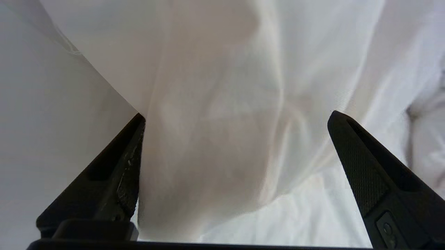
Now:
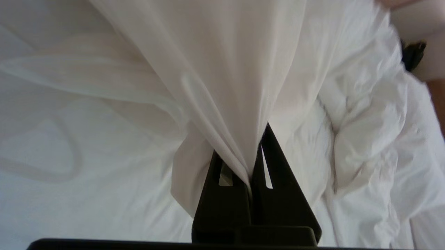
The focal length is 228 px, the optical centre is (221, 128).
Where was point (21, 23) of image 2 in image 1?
out of view
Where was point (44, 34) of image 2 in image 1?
out of view
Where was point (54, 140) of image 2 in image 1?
out of view
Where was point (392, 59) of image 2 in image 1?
out of view
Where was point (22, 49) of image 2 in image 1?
out of view
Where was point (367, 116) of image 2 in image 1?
out of view
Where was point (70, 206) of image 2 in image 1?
out of view
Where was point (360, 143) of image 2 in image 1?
out of view
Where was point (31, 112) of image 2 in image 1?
out of view
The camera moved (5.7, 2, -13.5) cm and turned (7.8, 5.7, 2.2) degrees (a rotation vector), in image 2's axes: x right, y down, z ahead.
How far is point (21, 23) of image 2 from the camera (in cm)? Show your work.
Match in image 1: out of view, so can't triangulate
Depth by eye ≈ 21.3 cm
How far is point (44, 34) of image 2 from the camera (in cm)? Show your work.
Match in image 1: out of view, so can't triangulate
Depth by eye ≈ 22.2 cm
